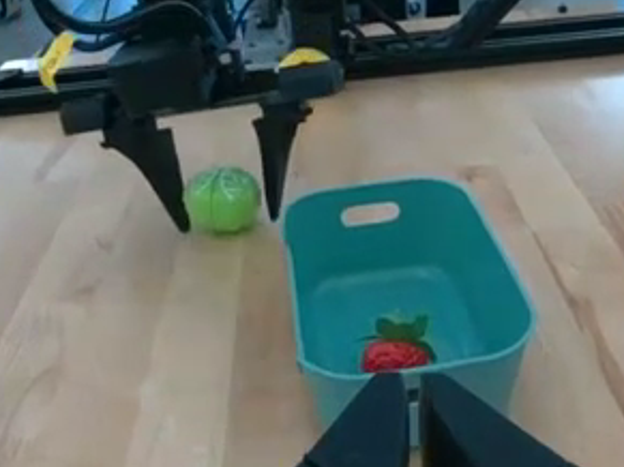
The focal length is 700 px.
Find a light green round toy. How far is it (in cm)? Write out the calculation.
Pixel: (221, 189)
Edges: (185, 200), (260, 200)
Size in pixels = 260 - 185 = 75 px
Real size ≈ 4.8 cm
Depth = focal length * real size / size in pixels = 700 * 4.8 / 75 = 44.8 cm
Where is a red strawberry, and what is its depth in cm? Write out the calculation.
Pixel: (397, 350)
Edges: (368, 345), (426, 342)
Size in pixels = sqrt((426 - 368)^2 + (345 - 342)^2) = 58 px
Real size ≈ 2.8 cm
Depth = focal length * real size / size in pixels = 700 * 2.8 / 58 = 33.8 cm
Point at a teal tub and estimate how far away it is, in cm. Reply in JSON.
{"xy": [393, 249], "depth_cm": 40.2}
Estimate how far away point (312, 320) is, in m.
0.382
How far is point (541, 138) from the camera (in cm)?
54.1
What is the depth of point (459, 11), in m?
1.020
